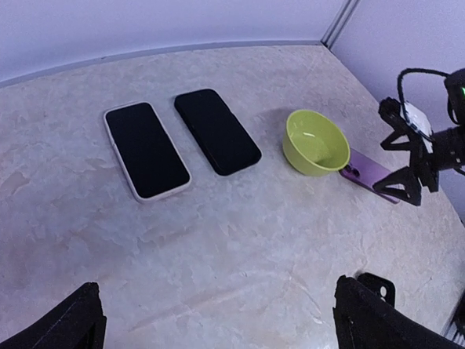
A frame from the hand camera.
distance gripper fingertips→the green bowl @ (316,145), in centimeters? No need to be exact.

39 centimeters.

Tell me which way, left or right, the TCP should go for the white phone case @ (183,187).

Left.

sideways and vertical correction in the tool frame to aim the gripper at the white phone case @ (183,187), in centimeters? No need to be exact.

4 centimeters left, then 9 centimeters down.

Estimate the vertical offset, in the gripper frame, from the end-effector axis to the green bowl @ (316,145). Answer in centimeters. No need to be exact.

8 centimeters down.

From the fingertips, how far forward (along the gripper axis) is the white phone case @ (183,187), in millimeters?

229 millimeters.

